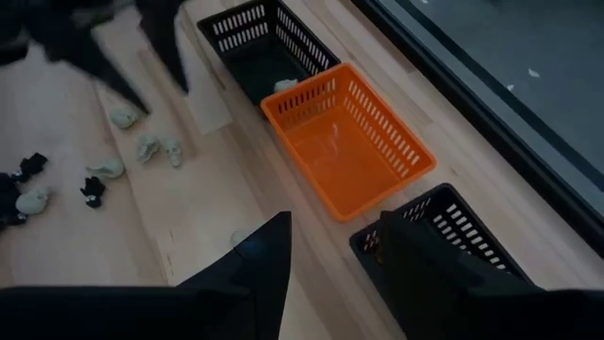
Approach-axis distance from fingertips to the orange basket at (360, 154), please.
Roughly 245 mm.
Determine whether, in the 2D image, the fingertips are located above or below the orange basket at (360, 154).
Below.
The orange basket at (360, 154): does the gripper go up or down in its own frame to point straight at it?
Down.
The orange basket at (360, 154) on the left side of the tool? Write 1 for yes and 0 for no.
0
